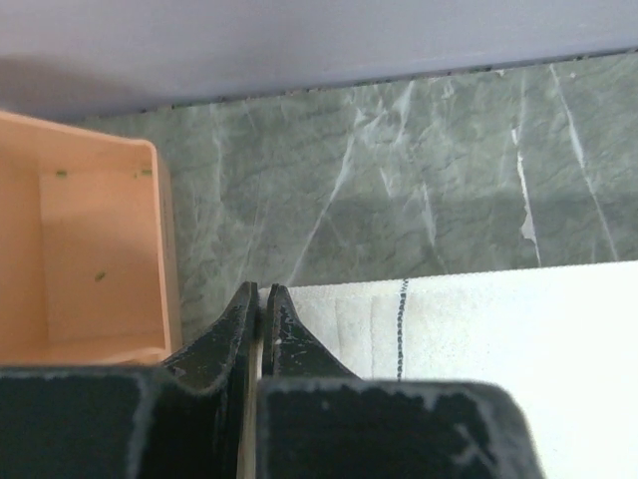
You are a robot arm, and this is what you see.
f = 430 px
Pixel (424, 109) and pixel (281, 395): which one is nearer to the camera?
pixel (281, 395)

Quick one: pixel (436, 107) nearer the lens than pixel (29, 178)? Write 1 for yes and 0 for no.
0

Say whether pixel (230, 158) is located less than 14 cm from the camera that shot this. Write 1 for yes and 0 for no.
0

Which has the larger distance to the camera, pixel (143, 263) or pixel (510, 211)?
pixel (510, 211)

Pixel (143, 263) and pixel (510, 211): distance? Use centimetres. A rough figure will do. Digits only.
20

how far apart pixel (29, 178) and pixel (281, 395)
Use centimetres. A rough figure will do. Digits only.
20

